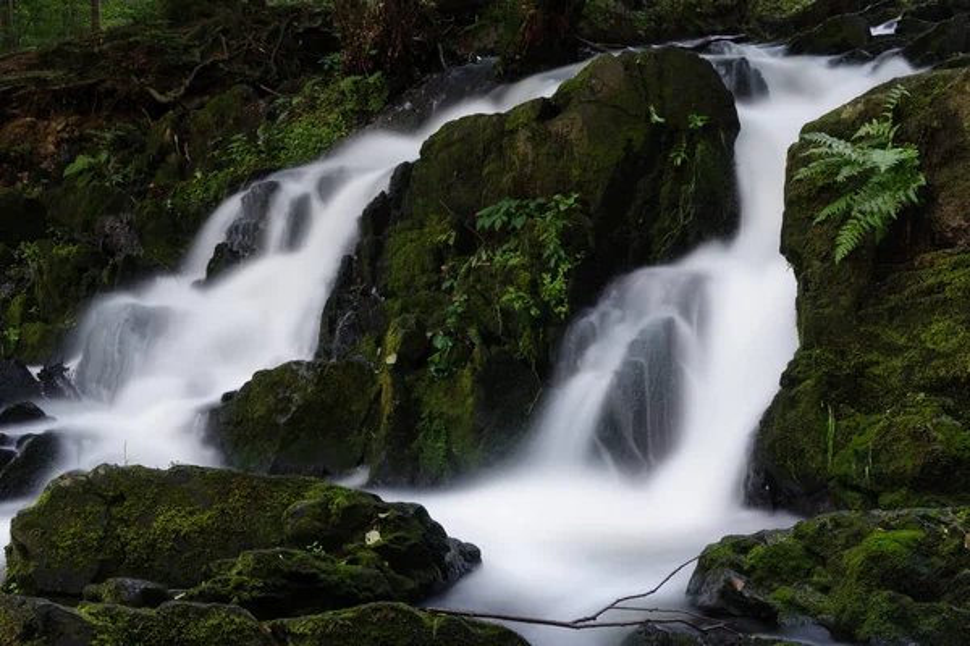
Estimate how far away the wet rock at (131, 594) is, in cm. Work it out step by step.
Opposite edges: (85, 588), (170, 598)
Physical size ≈ 36.3 cm
Apparent size = √((170 - 85)² + (598 - 588)²) = 86 px
Focal length ≈ 990 px
Depth = focal length × physical size / apparent size = 990 × 36.3 / 86 = 417.9 cm
